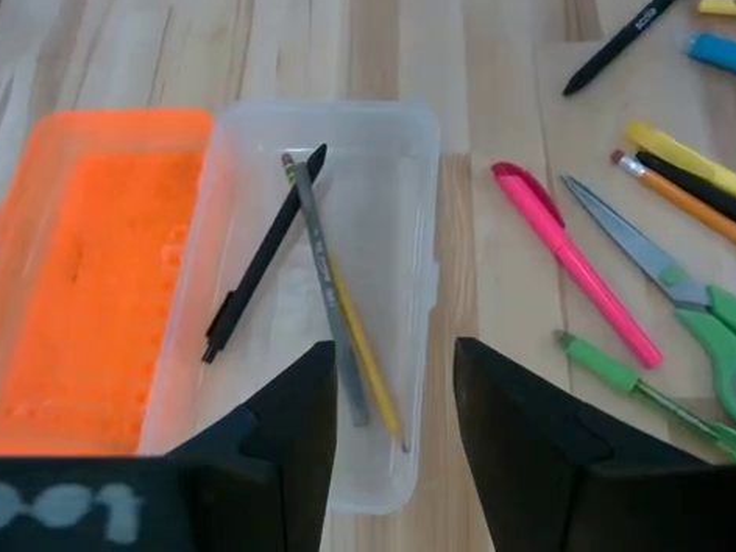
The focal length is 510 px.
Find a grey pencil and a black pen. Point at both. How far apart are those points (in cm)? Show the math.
Grey pencil: at (300, 183), depth ≈ 30.4 cm
Black pen: at (636, 30), depth ≈ 31.5 cm
Offset across the image ≈ 23.3 cm
Depth offset = 31.5 - 30.4 = 1.1 cm
Straight-line distance = sqrt(offset across the image^2 + depth offset^2) = sqrt(23.3^2 + 1.1^2) = 23.3 cm
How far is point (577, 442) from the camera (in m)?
0.064
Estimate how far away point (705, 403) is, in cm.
24.2
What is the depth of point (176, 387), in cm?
26.4
